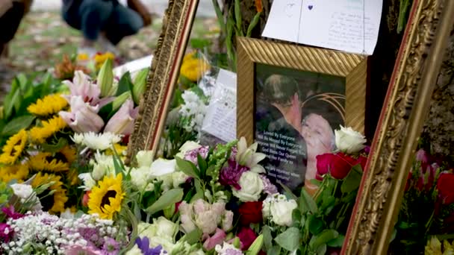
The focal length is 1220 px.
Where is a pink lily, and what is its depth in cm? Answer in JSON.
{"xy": [86, 90], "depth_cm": 262.2}
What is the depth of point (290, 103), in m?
2.155
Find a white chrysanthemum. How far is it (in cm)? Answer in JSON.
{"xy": [97, 140], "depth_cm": 241.9}
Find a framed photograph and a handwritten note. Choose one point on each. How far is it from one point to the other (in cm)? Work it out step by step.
Framed photograph: at (296, 104), depth ≈ 214.4 cm
Handwritten note: at (222, 108), depth ≈ 236.0 cm
Difference across the image ≈ 13.1 cm
Depth difference = 236.0 - 214.4 = 21.6 cm
Total distance = √(difference across the image² + depth difference²) = √(13.1² + 21.6²) = 25.3 cm
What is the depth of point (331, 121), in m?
2.106
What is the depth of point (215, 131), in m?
2.368
